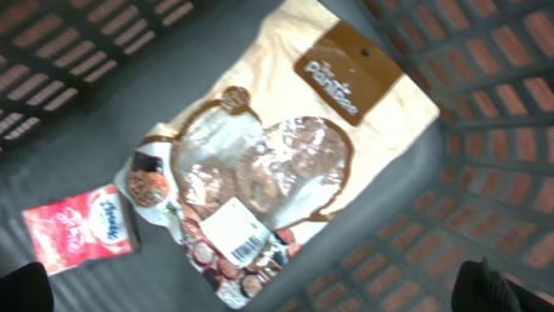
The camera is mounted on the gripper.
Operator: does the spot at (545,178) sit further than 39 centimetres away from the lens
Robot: no
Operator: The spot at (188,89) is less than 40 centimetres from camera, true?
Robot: yes
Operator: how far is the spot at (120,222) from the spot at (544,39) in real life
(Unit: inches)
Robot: That's roughly 11.9 inches.
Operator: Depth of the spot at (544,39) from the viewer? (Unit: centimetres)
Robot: It's about 22.7 centimetres away.
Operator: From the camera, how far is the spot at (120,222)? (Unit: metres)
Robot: Roughly 0.303 metres.
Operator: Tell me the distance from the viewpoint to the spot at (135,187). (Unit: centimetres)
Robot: That's 30.1 centimetres.
